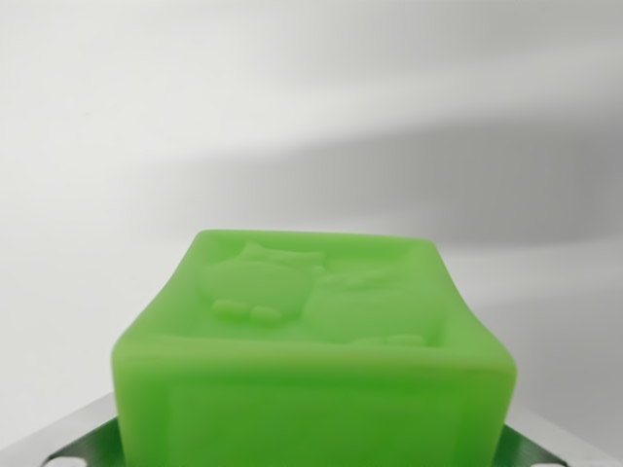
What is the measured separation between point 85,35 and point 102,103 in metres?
0.028

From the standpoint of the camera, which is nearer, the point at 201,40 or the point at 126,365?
the point at 126,365

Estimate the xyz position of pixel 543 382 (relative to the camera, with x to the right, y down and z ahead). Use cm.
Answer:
(11.9, 7.8, 26.3)

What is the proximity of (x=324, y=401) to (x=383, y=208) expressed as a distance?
17.0 centimetres

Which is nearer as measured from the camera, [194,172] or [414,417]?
[414,417]

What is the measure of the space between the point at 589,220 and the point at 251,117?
16.7 centimetres

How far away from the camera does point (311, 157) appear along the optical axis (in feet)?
0.749

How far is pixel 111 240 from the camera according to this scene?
24.1cm

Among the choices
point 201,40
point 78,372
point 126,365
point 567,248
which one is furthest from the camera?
point 78,372

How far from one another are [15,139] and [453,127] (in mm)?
200

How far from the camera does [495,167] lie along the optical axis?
0.230 m

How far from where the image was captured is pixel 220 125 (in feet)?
0.735

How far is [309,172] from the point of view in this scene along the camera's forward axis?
0.230 metres

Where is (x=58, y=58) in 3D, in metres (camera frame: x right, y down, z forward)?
(-0.113, -0.077, 0.216)

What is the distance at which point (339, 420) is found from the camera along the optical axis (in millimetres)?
74

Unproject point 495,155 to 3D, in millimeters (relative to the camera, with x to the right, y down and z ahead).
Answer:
(82, -37, 228)

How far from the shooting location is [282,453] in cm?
7.7

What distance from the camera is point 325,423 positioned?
0.243 ft

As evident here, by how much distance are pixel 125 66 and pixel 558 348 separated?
25.0 cm

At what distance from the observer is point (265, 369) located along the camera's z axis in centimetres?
7.0

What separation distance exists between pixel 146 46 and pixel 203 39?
0.082ft

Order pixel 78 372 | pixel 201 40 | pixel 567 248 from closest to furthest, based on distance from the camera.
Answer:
pixel 201 40, pixel 567 248, pixel 78 372

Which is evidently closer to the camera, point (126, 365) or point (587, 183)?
point (126, 365)
